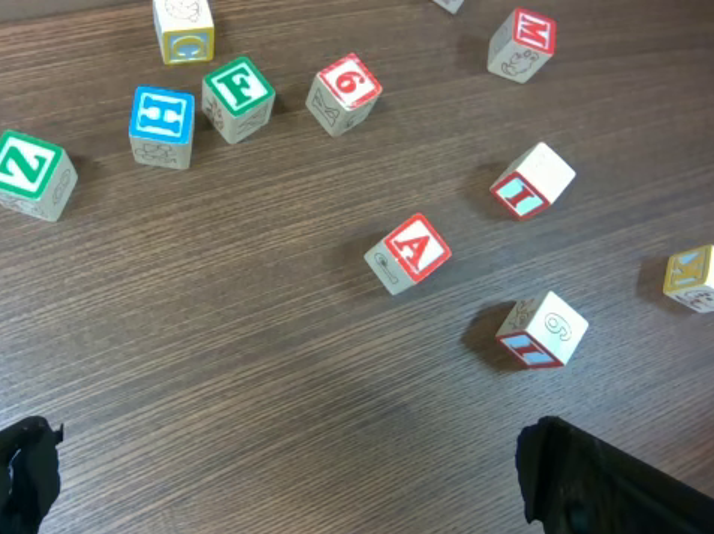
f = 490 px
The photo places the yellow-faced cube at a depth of 0.289 m.
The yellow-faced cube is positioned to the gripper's right.
